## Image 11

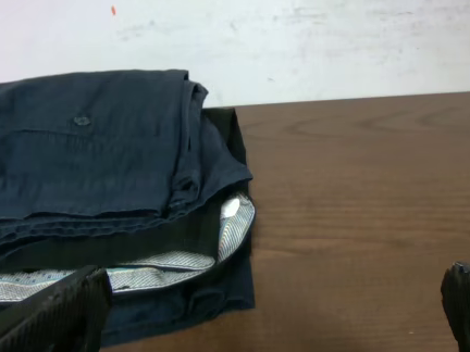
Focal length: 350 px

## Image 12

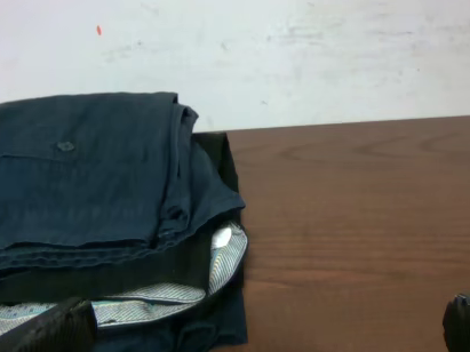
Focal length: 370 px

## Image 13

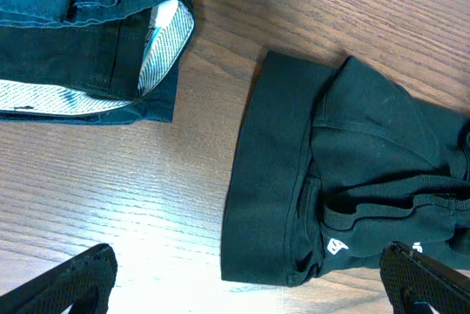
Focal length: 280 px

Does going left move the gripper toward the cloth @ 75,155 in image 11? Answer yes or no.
yes
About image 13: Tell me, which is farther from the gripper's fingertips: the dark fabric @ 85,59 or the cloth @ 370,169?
cloth
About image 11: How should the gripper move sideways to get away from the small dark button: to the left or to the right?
right
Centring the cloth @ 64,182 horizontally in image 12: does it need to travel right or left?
right
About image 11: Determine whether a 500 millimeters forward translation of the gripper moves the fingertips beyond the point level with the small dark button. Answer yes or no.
yes
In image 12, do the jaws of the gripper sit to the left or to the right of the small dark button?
right
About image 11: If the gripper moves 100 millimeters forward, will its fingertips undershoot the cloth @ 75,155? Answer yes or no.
yes
